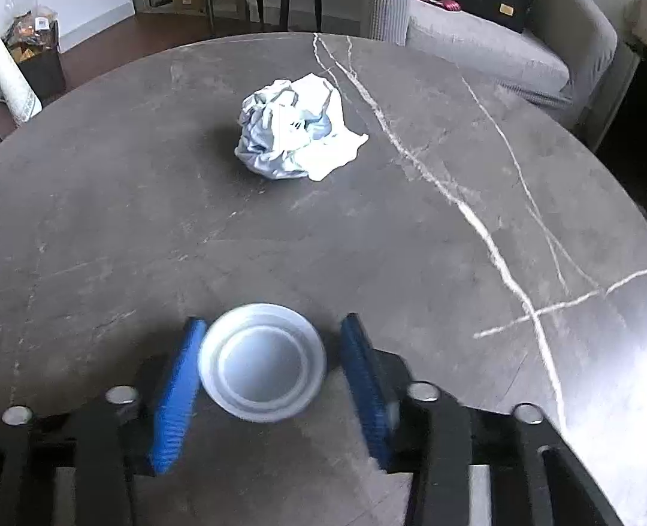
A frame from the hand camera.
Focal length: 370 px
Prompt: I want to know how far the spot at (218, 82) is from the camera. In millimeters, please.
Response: approx. 225 mm

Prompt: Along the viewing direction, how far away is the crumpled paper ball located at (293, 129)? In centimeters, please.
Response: approx. 15 cm

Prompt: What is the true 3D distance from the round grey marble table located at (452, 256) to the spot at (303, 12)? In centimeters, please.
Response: approx. 170 cm

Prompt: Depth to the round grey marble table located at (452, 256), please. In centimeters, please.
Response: approx. 16 cm

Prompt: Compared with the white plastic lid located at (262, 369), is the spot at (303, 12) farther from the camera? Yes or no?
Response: yes

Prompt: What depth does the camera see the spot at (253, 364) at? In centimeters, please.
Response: approx. 12 cm

